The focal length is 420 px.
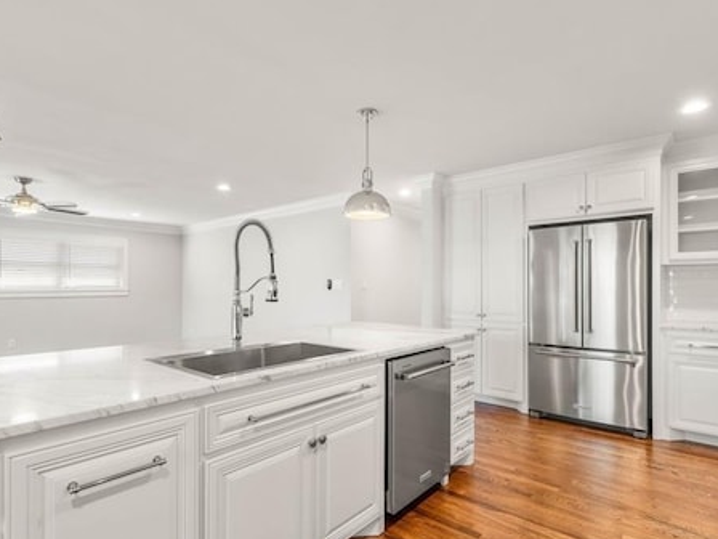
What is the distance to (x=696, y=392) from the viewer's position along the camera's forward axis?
319cm

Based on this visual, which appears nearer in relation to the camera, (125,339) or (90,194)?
(90,194)

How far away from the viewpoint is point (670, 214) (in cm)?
348

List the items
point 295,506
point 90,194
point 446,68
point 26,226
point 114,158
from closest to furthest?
point 295,506 → point 446,68 → point 114,158 → point 90,194 → point 26,226

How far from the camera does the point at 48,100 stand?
2624mm

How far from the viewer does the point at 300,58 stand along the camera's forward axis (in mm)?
2187

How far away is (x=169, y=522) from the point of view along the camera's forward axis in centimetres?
123

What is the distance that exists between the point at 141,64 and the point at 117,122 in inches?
36.7

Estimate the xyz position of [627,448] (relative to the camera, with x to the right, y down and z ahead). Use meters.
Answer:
(1.98, 1.33, 3.14)

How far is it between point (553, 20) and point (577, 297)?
2421 millimetres

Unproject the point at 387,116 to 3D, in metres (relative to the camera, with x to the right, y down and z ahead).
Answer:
(0.19, -1.03, 2.93)

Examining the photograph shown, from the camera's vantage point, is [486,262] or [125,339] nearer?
[486,262]

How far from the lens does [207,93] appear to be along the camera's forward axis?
8.47 ft

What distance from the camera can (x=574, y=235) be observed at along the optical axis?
3.69 metres

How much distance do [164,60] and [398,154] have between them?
6.77 ft

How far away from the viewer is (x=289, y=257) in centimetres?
634

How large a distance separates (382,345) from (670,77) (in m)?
2.17

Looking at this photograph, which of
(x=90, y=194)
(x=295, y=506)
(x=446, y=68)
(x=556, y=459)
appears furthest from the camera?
(x=90, y=194)

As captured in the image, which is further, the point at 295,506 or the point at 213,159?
the point at 213,159

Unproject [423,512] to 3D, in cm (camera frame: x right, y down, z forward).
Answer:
(34, 130, 223)

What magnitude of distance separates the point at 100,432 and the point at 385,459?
1362 mm

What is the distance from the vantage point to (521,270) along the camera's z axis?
13.2 feet

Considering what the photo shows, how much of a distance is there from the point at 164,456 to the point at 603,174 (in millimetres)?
3780
